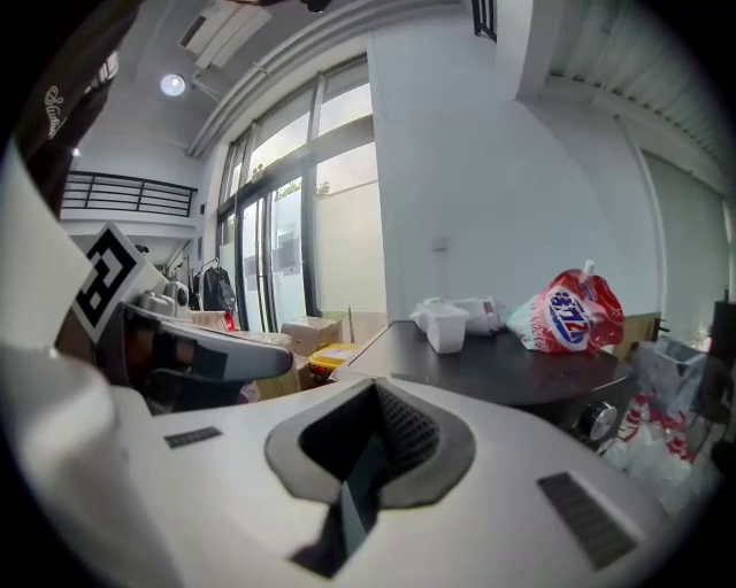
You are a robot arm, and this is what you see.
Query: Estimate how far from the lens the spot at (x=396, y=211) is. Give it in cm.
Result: 110.3 cm
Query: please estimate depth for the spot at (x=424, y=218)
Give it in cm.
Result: 104.9 cm
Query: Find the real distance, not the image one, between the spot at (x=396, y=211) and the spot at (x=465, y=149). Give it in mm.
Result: 652 mm
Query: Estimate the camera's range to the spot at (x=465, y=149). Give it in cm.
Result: 88.9 cm
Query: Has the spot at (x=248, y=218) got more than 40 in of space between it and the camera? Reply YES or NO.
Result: YES
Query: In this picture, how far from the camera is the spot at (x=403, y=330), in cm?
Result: 58.7 cm
